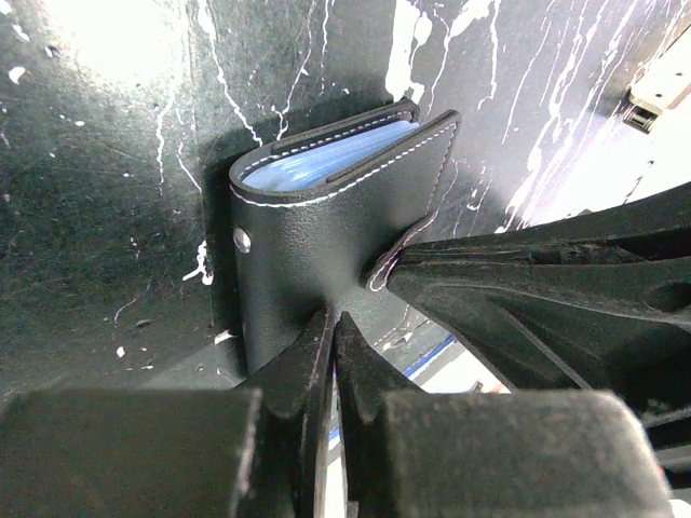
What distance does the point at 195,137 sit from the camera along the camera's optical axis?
92 millimetres

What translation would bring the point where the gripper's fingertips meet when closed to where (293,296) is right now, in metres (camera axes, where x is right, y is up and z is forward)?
(-0.011, 0.009, -0.028)

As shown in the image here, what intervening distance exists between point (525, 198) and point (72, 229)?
27.1 cm

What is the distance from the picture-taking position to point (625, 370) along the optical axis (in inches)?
4.67

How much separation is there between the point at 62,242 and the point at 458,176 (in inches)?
6.28

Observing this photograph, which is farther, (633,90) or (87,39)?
(633,90)

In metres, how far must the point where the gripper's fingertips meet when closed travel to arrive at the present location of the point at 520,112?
0.14

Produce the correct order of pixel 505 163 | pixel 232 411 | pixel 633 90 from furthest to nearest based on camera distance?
pixel 633 90 → pixel 505 163 → pixel 232 411

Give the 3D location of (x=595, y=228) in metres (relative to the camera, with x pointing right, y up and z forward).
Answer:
(0.071, 0.009, 0.116)

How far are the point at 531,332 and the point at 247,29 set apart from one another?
108mm

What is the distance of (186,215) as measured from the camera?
10.2cm

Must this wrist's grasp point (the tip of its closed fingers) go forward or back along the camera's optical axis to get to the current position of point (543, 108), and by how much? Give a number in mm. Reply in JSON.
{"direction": "forward", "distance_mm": 67}

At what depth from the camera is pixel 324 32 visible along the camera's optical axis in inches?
3.89

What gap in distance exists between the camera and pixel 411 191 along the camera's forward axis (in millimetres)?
132

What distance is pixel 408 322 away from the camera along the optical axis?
0.877 ft

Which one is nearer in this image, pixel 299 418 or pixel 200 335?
pixel 299 418

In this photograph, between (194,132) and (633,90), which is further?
(633,90)

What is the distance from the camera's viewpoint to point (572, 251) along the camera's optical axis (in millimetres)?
116

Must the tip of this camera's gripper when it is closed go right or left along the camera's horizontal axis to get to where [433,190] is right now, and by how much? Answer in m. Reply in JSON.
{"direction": "right", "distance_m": 0.035}

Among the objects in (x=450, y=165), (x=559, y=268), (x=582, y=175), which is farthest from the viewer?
(x=582, y=175)

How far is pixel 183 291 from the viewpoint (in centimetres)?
11.6

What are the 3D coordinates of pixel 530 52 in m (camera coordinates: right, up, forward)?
(0.080, 0.087, 0.173)

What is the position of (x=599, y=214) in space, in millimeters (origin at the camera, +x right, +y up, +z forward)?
(74, 14, 119)

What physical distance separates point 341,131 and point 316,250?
0.112 feet

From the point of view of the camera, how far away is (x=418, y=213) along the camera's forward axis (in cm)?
14.7

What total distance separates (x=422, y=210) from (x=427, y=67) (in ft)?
0.15

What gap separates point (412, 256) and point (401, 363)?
0.618 feet
